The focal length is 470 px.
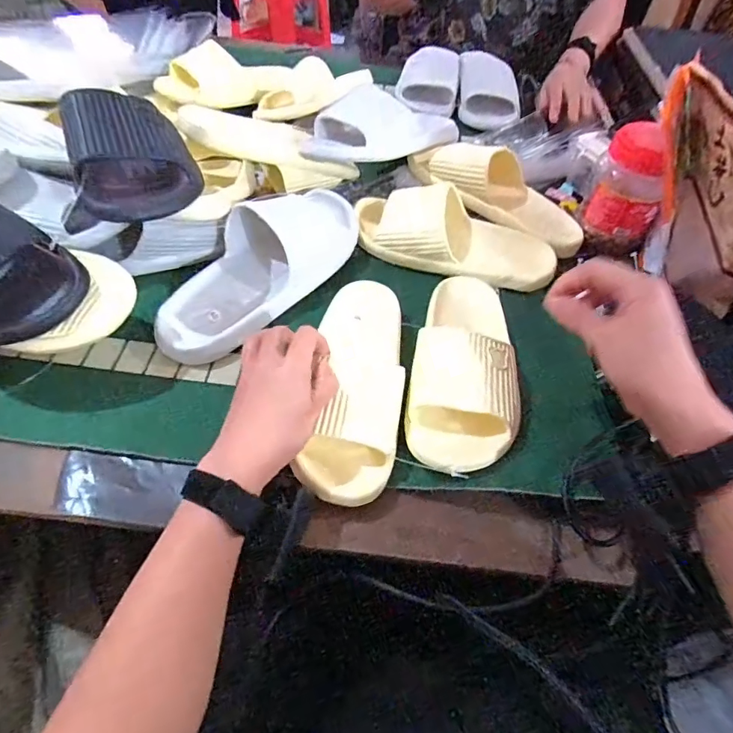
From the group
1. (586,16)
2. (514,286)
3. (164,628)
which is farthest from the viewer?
(586,16)

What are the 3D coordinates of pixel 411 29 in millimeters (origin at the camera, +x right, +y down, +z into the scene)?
(99, -739, 1026)

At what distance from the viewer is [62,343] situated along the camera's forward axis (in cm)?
41.1

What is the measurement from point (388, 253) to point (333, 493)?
309 millimetres

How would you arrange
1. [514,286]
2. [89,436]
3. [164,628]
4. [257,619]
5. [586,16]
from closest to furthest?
[164,628], [257,619], [89,436], [514,286], [586,16]

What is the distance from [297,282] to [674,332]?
0.345 meters

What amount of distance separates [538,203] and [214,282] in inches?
17.35

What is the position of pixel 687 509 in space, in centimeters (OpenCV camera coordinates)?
(22.0, 9.9, 32.2)

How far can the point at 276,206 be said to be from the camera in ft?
1.671

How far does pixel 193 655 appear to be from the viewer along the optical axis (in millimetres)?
311

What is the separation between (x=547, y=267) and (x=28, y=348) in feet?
1.780

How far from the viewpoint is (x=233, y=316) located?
49.6 centimetres

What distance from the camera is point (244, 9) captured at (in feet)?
6.733

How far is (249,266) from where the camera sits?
52.1 cm

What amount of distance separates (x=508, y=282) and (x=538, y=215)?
0.139 meters

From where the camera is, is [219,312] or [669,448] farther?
[219,312]

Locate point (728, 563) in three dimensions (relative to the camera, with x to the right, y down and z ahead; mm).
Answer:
(236, 128, 305)

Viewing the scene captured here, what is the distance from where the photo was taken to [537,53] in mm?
915

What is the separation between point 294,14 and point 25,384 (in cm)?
221.4

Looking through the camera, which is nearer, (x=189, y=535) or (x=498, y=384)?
(x=189, y=535)

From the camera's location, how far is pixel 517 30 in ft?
2.964

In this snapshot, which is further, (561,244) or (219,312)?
(561,244)

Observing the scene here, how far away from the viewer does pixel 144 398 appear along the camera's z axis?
445 millimetres
